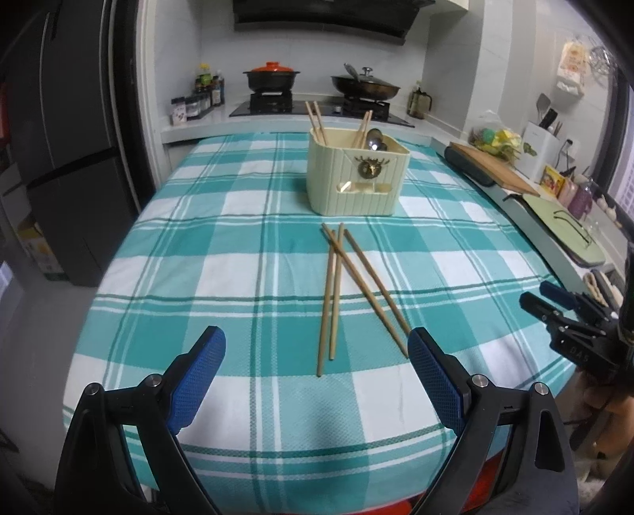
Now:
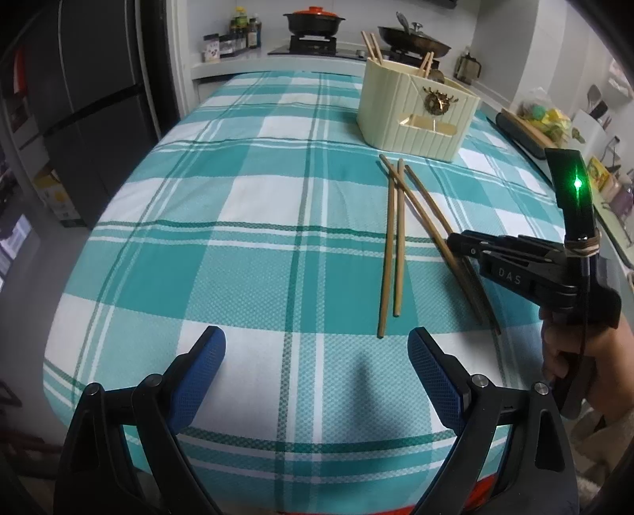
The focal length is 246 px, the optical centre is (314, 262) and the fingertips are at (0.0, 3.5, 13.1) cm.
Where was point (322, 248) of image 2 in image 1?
[274, 314]
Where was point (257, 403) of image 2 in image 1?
[234, 425]
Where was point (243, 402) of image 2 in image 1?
[224, 425]
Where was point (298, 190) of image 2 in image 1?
[254, 265]
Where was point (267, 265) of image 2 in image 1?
[234, 329]
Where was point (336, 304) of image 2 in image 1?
[285, 355]
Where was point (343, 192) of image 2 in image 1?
[290, 264]
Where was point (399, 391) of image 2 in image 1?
[336, 413]
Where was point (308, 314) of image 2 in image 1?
[266, 363]
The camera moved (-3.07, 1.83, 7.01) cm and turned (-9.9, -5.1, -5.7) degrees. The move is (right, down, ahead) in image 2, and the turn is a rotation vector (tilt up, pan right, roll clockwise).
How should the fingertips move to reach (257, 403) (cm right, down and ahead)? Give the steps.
Same point in image 1: (234, 425)
Lens distortion: too large to triangulate
Depth by eye: about 13.1 cm
Right of the camera: about -3.5 cm
Down from the camera: about 8.7 cm
From the fingertips = (right, down, depth) - fingertips = (-3.5, 8.7, 13.1) - (0.0, 3.5, 13.1) = (-3.5, 5.2, 0.0) cm
If I closed now, would that point be between the fingertips? no
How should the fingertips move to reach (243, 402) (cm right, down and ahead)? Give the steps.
Same point in image 1: (224, 425)
Lens distortion: too large to triangulate
Depth by eye: about 13.0 cm
Right of the camera: about -4.4 cm
Down from the camera: about 8.7 cm
From the fingertips = (right, down, depth) - fingertips = (-4.4, 8.7, 13.0) - (0.0, 3.5, 13.1) = (-4.4, 5.2, -0.1) cm
If I closed now, would that point be between the fingertips? no
